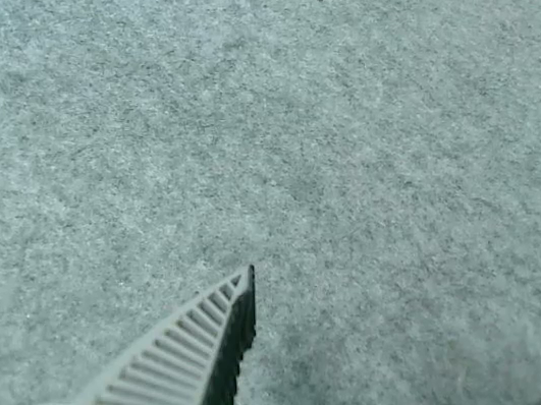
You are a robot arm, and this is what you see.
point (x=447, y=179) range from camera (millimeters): 181
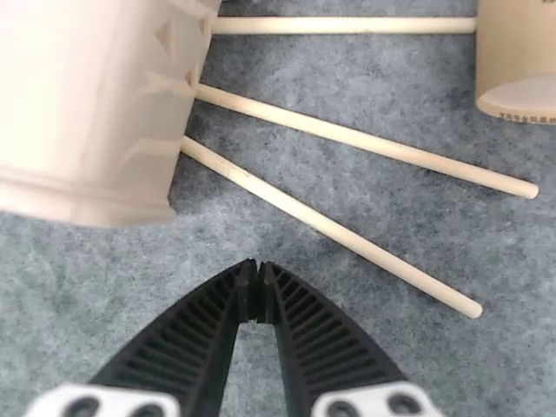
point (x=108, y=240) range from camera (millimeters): 138
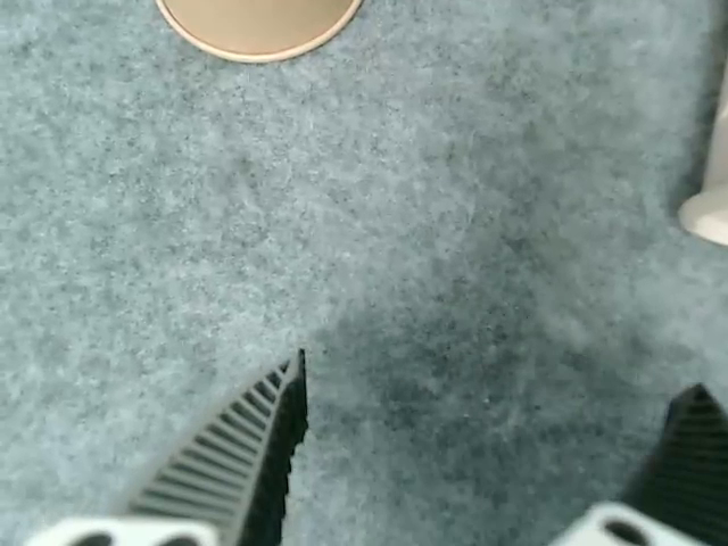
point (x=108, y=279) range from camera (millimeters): 132
